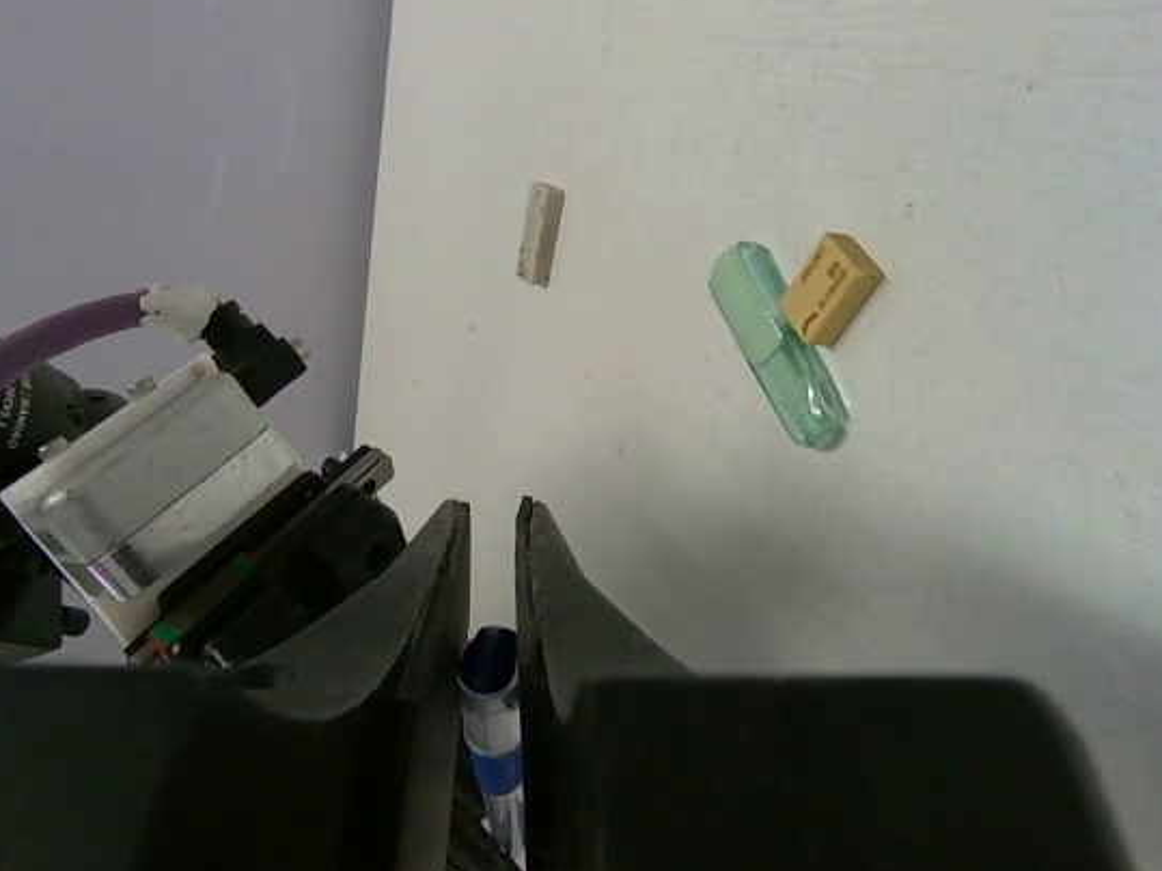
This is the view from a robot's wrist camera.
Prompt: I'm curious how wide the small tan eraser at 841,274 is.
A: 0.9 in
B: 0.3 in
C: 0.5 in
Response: A

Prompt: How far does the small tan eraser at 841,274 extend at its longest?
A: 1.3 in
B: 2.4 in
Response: A

